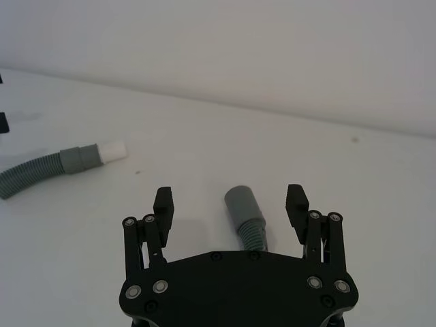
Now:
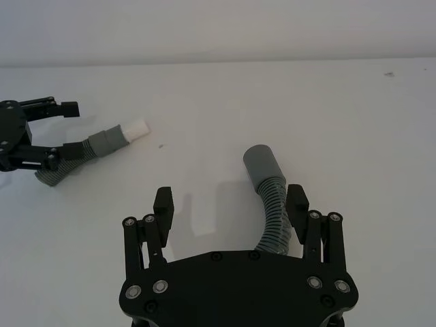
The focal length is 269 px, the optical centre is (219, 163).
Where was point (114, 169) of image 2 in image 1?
[83, 189]
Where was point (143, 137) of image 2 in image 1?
[119, 160]
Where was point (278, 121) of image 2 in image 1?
[258, 166]
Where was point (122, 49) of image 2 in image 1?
[107, 68]
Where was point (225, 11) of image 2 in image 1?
[220, 57]
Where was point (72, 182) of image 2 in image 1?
[29, 198]
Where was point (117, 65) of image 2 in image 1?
[98, 82]
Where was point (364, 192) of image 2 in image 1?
hidden
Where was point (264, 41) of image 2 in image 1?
[250, 90]
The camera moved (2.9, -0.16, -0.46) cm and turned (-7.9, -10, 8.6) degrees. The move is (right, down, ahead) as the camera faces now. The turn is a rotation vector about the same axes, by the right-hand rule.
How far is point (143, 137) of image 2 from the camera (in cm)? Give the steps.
Same point in image 1: (119, 160)
Lens distortion: small
With the camera's turn undone = (119, 160) rotated by (7.9, 10, -8.6) degrees = (167, 135)
Parallax in x = 167 - 143 = 24 px
Pixels from centre = 167 - 219 = -52 px
Depth = (focal length × move right - pixels from centre × move ahead) / parallax = (269 × 2.9 - (-52) × (-0.46)) / 24 = (780.1 - 23.92) / 24 = 756.18 / 24 = 31.5 cm
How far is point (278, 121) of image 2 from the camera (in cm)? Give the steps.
Same point in image 1: (258, 166)
Lens distortion: small
With the camera's turn undone = (258, 166) rotated by (7.9, 10, -8.6) degrees = (305, 118)
Parallax in x = 305 - 278 = 27 px
Pixels from centre = 305 - 219 = 86 px
Depth = (focal length × move right - pixels from centre × move ahead) / parallax = (269 × 2.9 - 86 × (-0.46)) / 27 = (780.1 - (-39.56)) / 27 = 819.66 / 27 = 30.4 cm
